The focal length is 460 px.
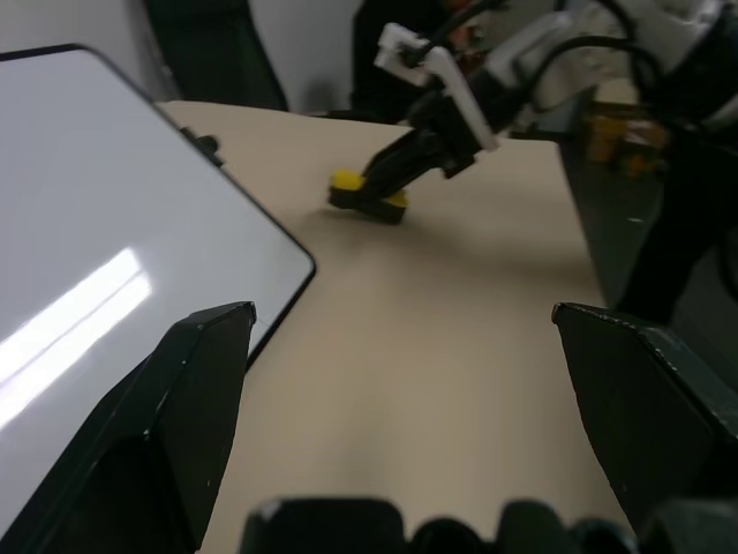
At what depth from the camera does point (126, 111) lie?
0.894 feet

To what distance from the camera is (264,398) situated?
0.787 feet

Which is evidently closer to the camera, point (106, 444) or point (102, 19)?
point (106, 444)

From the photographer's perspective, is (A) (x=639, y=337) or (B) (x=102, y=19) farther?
(B) (x=102, y=19)

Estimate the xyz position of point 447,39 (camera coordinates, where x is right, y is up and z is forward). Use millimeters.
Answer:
(54, 164, 309)

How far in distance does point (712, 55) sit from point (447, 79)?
149 mm

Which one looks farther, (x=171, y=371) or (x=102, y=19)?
(x=102, y=19)

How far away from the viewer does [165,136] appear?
28.3cm

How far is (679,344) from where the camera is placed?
0.072 meters

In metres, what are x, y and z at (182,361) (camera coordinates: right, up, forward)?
(-0.028, -0.012, 0.067)

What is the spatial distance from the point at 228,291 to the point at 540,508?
23.4cm

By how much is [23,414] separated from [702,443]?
0.212 m

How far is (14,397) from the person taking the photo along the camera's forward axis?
0.568ft

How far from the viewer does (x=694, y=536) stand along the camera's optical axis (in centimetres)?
4.7

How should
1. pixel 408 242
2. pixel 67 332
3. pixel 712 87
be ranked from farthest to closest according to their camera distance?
pixel 408 242, pixel 712 87, pixel 67 332

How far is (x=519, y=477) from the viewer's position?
207 mm

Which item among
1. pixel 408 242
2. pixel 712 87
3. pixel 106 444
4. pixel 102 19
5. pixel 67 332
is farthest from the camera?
pixel 102 19

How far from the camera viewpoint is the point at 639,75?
0.903 feet

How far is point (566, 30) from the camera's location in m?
0.279

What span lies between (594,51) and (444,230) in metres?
0.167

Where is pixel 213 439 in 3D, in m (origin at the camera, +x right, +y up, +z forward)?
(-0.026, -0.027, 0.077)

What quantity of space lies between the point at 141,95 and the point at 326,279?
0.169m
